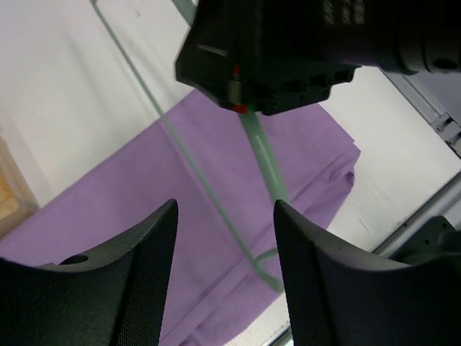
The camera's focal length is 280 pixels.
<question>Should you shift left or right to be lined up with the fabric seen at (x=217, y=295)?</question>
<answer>Pretty sure it's left.</answer>
